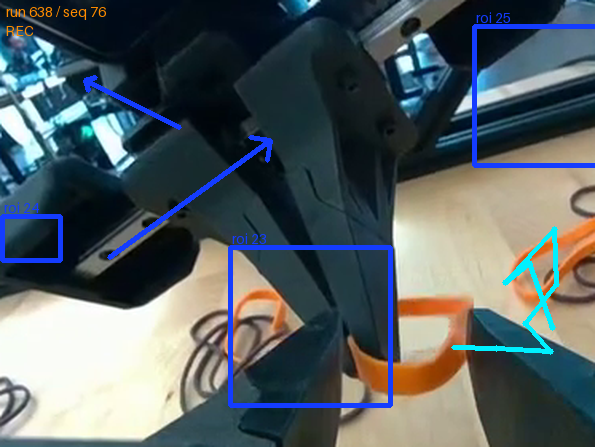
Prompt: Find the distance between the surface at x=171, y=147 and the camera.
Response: 0.138 m

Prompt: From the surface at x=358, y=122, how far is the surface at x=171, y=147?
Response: 0.049 m

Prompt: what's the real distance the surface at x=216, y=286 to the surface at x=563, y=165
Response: 0.261 m

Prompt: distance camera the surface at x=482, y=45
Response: 0.154 m

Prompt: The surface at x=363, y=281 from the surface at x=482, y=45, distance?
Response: 0.087 m

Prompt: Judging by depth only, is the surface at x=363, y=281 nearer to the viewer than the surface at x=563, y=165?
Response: yes

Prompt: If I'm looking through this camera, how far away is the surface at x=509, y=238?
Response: 0.296 m

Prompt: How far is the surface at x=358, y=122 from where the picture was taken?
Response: 0.139 m

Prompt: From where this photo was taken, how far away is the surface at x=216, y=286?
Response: 0.373 m

